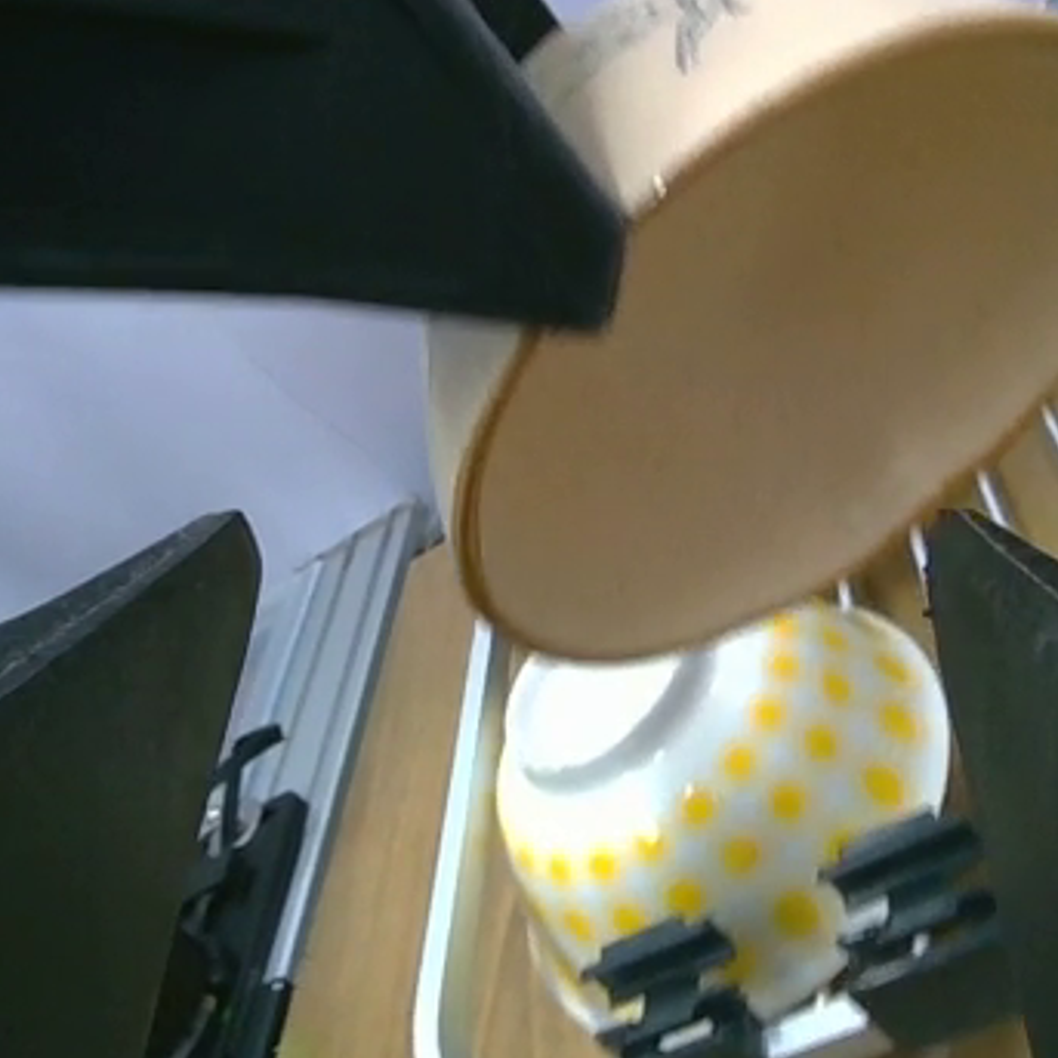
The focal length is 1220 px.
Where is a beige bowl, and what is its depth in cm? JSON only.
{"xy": [883, 174], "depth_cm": 14.2}
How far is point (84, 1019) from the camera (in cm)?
10.2
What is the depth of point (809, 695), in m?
0.261
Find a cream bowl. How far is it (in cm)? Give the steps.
Position in the image: (670, 788)
Endpoints: (513, 863), (946, 779)
Apparent size = sqrt((946 - 513)^2 + (863 - 779)^2) = 441 px
True size: about 9.7 cm
Distance from the camera = focal length * true size / apparent size = 1220 * 9.7 / 441 = 26.8 cm
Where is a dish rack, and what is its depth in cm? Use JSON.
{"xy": [834, 1034], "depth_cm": 21.5}
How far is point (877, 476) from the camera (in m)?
0.177
